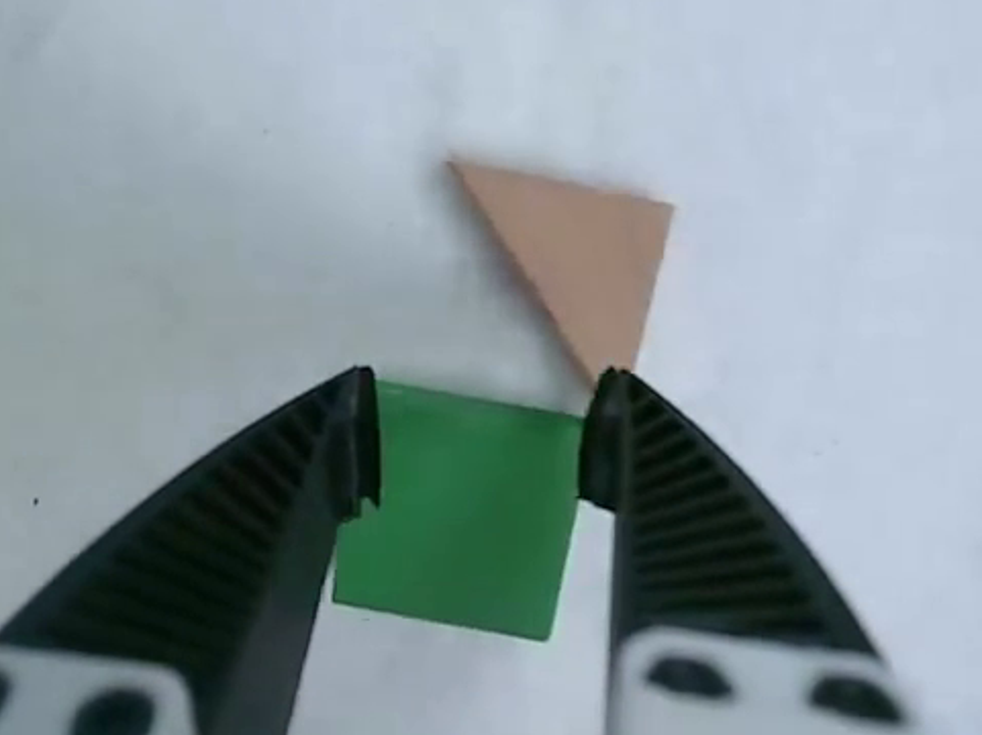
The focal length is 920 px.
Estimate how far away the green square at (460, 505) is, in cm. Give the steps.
Actual span ~ 3.8 cm
Endpoints: (439, 624), (480, 399)
Apparent span = sqrt((480 - 439)**2 + (624 - 399)**2) = 229 px
Distance from the camera = focal length * actual span / apparent span = 920 * 3.8 / 229 = 15.3 cm
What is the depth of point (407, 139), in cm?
14.2
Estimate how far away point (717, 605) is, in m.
0.085
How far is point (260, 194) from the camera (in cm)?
14.4
